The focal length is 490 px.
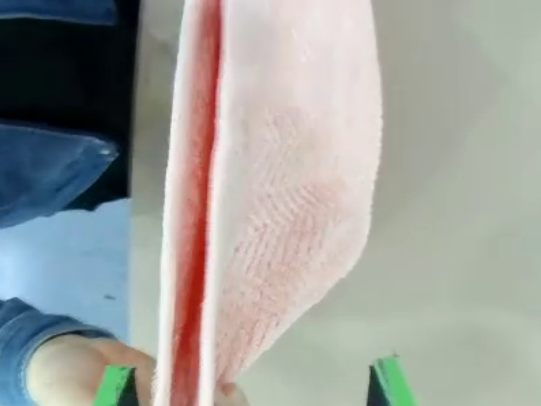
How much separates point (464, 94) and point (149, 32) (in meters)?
0.407

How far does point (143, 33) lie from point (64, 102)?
0.527 ft

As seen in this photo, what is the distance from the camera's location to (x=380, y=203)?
0.561 metres

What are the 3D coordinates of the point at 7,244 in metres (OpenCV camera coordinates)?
(-1.143, 0.164, 1.939)

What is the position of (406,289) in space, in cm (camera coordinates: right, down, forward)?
(16.1, 10.0, 56.1)

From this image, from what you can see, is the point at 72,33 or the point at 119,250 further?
the point at 119,250

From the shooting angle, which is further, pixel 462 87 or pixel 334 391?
pixel 334 391

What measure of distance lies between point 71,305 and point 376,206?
5.386 feet

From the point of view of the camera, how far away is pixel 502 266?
522 millimetres

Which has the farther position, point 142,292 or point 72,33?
point 142,292

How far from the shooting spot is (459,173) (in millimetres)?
528

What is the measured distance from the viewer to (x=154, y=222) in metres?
0.661

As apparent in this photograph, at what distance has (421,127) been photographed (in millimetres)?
536

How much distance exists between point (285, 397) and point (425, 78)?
1.447 feet

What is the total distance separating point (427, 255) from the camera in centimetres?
55.0

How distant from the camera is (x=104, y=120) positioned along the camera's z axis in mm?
608

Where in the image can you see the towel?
(271, 155)

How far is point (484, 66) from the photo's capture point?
0.504 metres
